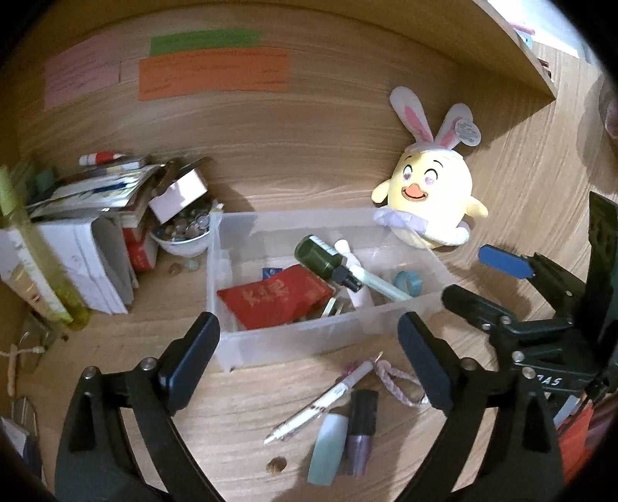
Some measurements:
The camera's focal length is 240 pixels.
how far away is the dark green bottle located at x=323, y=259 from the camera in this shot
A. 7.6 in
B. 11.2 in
B
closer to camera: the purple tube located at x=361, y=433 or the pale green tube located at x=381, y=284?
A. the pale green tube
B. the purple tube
B
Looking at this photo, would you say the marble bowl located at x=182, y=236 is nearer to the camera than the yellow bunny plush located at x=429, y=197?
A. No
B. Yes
B
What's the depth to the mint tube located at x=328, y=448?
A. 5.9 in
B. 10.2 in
A
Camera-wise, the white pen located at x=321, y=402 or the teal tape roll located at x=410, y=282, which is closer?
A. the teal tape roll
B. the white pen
B
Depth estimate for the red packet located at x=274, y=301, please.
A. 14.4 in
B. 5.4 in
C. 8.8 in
C
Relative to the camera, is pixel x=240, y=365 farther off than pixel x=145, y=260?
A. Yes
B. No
B
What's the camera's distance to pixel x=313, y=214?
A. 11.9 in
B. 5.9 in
A
